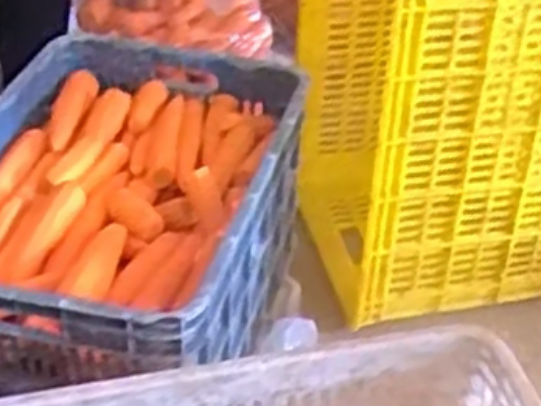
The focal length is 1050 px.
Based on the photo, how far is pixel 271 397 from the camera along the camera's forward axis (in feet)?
3.114

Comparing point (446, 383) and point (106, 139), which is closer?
point (446, 383)

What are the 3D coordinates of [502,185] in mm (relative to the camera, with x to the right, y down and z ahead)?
(289, -21, 1293)

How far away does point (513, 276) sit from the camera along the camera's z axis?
1.388 metres

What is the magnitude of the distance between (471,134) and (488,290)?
0.266 meters

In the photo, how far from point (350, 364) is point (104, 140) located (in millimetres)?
538

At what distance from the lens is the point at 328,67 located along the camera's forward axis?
151.5 cm

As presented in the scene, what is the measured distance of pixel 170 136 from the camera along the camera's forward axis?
1.406 metres

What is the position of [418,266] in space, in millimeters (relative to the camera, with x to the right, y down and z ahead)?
(191, 82, 1338)

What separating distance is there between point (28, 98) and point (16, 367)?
418 millimetres

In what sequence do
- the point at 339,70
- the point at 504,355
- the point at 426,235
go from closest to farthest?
the point at 504,355 < the point at 426,235 < the point at 339,70

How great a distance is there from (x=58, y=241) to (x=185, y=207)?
0.156 metres

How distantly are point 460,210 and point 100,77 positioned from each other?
0.520 meters

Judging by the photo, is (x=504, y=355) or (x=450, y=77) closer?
(x=504, y=355)

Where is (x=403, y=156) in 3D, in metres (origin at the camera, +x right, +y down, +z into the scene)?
(0.155, -0.054, 1.216)

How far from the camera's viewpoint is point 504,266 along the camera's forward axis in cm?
138.0

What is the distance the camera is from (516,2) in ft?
3.730

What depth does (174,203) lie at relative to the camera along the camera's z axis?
126.3 centimetres

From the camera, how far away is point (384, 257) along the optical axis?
1.318 m

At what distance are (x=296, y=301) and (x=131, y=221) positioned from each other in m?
0.340

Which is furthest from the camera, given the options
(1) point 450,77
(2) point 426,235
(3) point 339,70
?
(3) point 339,70

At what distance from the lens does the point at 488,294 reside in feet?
4.594

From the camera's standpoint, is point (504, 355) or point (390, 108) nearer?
point (504, 355)
